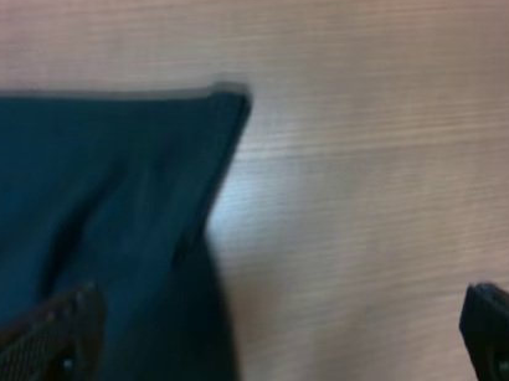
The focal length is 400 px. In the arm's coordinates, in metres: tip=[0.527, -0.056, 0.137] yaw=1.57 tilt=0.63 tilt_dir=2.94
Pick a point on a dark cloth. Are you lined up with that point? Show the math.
Dark cloth: at (54, 189)
Spot straight below the gripper: (249, 260)
Offset right in the picture ≈ -0.112 m
Offset up in the picture ≈ 0.039 m
Picture right, in the arm's axes = (cos(yaw), sin(yaw)) = (cos(1.57), sin(1.57)) = (0.001, 1.000)
Picture up, in the arm's axes = (-sin(yaw), cos(yaw)) = (-1.000, 0.001)
Move = offset right * picture right + offset up * picture up = -0.112 * (0.001, 1.000) + 0.039 * (-1.000, 0.001) = (-0.039, -0.112) m
New position = tip + move = (0.527, -0.056) + (-0.039, -0.112) = (0.488, -0.168) m
Length of the move = sqrt((-0.039)^2 + (-0.112)^2) = 0.119 m
Lined up (within 0.02 m)? 0.119 >= 0.02, so no
